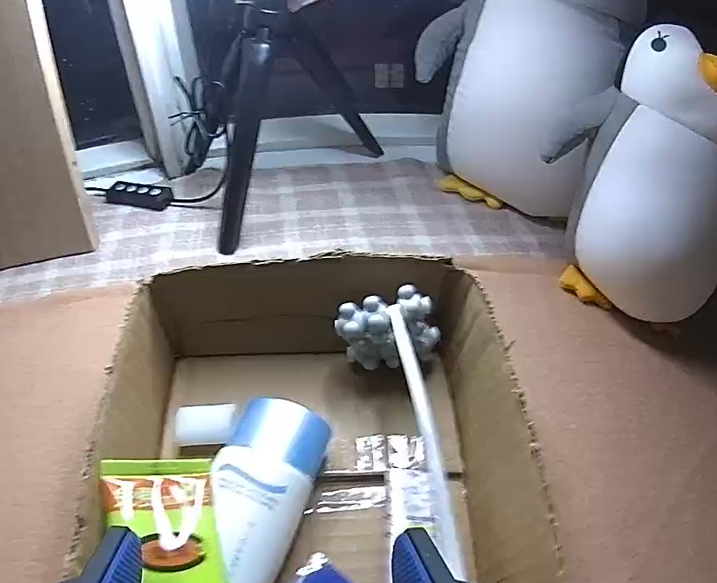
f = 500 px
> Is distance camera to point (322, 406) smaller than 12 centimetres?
No
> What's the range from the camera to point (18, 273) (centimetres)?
Around 35.1 centimetres.
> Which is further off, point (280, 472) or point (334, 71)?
That would be point (334, 71).
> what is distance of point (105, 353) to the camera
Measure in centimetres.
I'd say 28.5 centimetres.
